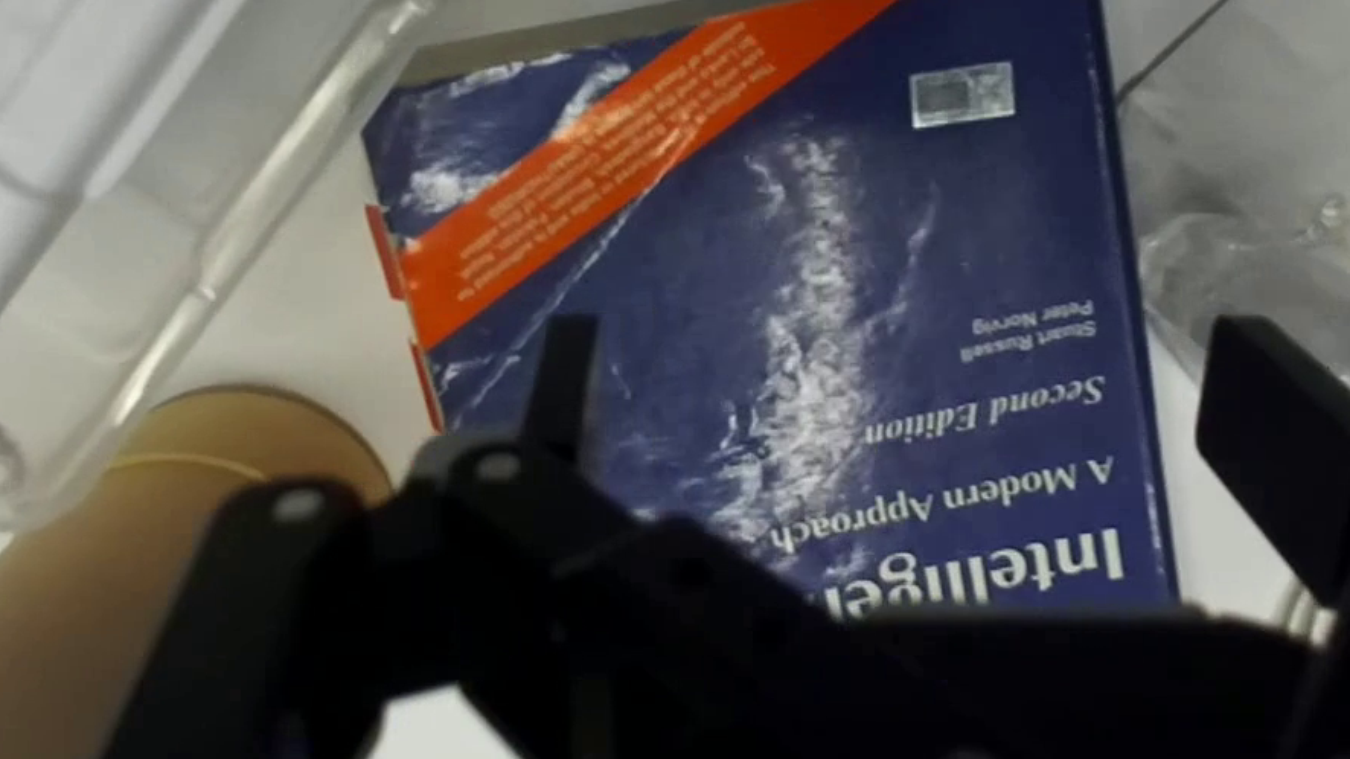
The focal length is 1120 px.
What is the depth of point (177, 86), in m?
0.176
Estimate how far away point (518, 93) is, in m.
0.274
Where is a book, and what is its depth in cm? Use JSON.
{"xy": [800, 258], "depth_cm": 28.7}
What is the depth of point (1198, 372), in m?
0.312
